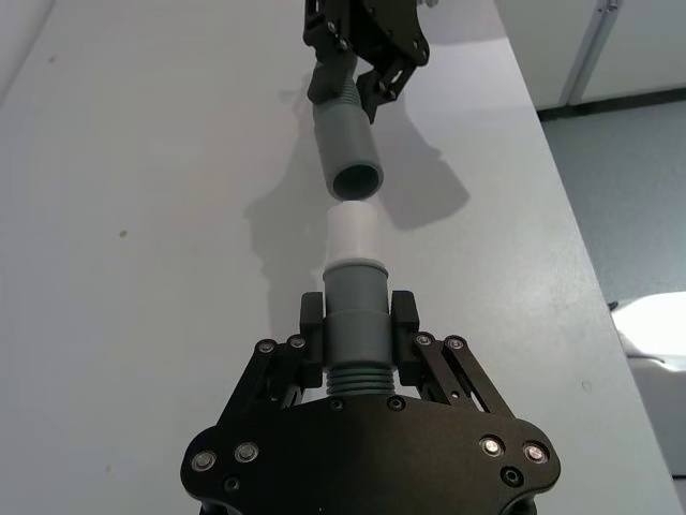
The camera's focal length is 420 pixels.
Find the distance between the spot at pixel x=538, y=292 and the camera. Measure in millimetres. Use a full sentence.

The spot at pixel x=538, y=292 is at a depth of 247 millimeters.

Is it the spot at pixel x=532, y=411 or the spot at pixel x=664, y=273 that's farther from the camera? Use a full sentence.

When the spot at pixel x=532, y=411 and the spot at pixel x=664, y=273 are compared by camera distance, the farther is the spot at pixel x=664, y=273.

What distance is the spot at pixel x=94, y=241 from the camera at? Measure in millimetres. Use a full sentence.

The spot at pixel x=94, y=241 appears at a camera distance of 279 millimeters.

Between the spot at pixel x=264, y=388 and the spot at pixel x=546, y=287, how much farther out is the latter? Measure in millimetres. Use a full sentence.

Compared with the spot at pixel x=264, y=388, the spot at pixel x=546, y=287 is farther from the lens by 109 millimeters.

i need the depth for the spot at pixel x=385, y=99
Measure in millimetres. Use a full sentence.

The range from the camera to the spot at pixel x=385, y=99 is 234 millimeters.

